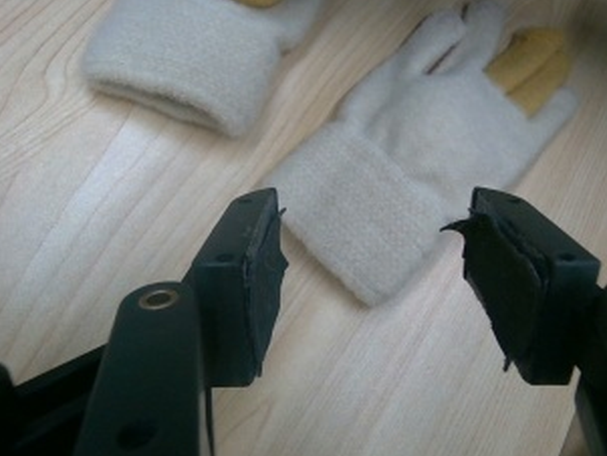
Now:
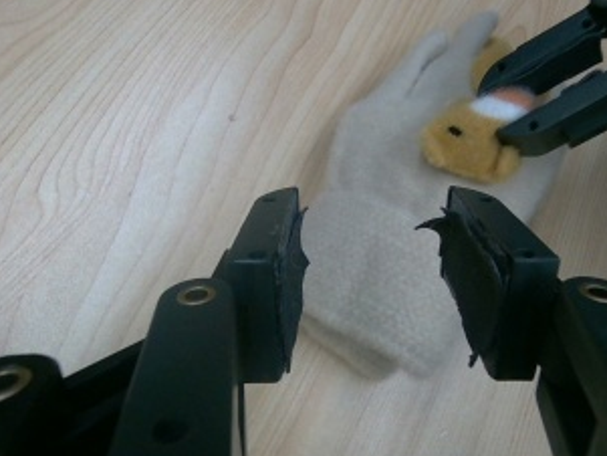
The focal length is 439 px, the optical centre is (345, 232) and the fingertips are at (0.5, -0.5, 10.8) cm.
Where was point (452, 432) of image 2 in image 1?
[438, 370]
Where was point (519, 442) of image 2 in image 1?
[503, 390]
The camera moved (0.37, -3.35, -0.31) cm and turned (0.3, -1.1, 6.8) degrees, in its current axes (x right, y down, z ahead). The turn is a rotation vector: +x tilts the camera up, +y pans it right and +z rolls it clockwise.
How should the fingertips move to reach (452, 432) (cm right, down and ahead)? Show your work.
In image 1: (438, 370)
Lens distortion: small
Without the rotation = (438, 370) rotated by (-0.3, 1.1, -6.8) degrees = (463, 361)
Shift in y = 361 - 432 = -71 px
Pixels from centre = 361 - 232 = 129 px
Depth = (focal length * move down - pixels from centre * move ahead) / shift = (439 * (-3.35) - 129 * (-0.31)) / (-71) = (-1470.65 - (-39.99)) / (-71) = -1430.66 / (-71) = 20.2 cm
Right of the camera = (x - centre x) * depth / focal length = (452 - 345) * 20.2 / 439 = 4.9 cm
Down from the camera = (y - centre y) * depth / focal length = (432 - 232) * 20.2 / 439 = 9.2 cm
Offset = (right, down, depth) - fingertips = (4.9, 9.2, 20.2) - (0.5, -0.5, 10.8) = (4.4, 9.7, 9.4) cm
Between the fingers? no
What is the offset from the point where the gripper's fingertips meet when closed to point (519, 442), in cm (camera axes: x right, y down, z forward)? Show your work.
In image 1: (503, 390)
Lens distortion: small
Without the rotation = (503, 390) rotated by (-0.3, 1.1, -6.8) degrees = (531, 373)
Shift in y = 373 - 442 = -69 px
Pixels from centre = 373 - 232 = 141 px
Depth = (focal length * move down - pixels from centre * move ahead) / shift = (439 * (-3.35) - 141 * (-0.31)) / (-69) = (-1470.65 - (-43.71)) / (-69) = -1426.94 / (-69) = 20.7 cm
Right of the camera = (x - centre x) * depth / focal length = (519 - 345) * 20.7 / 439 = 8.2 cm
Down from the camera = (y - centre y) * depth / focal length = (442 - 232) * 20.7 / 439 = 9.9 cm
Offset = (right, down, depth) - fingertips = (8.2, 9.9, 20.7) - (0.5, -0.5, 10.8) = (7.7, 10.4, 9.9) cm
Between the fingers? no
